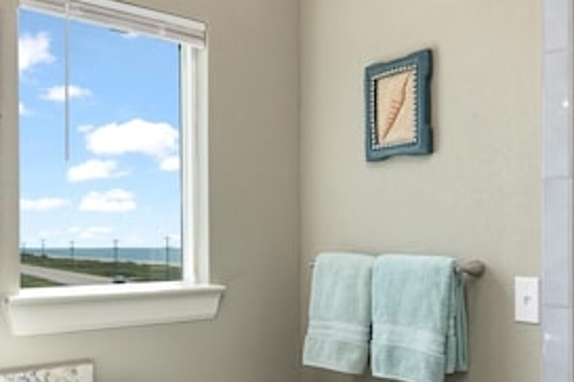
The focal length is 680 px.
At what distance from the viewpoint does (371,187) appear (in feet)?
7.01

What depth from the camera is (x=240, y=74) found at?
2.30 metres

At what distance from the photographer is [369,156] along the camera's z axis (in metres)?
2.12

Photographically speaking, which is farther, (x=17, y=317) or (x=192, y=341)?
(x=192, y=341)

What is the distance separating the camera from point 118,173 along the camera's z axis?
216cm

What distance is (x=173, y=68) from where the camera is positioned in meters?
2.28

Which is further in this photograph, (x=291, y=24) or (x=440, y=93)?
(x=291, y=24)

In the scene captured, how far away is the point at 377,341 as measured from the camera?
1.90 meters

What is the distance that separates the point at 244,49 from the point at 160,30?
11.9 inches

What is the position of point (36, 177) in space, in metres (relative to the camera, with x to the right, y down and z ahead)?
(-0.72, -0.03, 1.97)

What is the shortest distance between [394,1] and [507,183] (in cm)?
71

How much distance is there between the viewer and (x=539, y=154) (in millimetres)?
1671

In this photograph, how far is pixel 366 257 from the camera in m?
2.03

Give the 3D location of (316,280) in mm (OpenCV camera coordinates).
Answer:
(95, 287, 2128)

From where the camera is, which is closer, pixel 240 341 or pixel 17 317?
pixel 17 317

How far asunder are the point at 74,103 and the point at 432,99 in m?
1.06

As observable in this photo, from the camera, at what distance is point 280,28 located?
2422 mm

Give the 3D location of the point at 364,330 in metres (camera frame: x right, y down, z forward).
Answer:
(0.23, 0.42, 1.96)

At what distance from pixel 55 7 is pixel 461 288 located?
4.51 feet

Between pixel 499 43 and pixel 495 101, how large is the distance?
0.50 ft

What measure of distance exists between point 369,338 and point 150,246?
76 cm
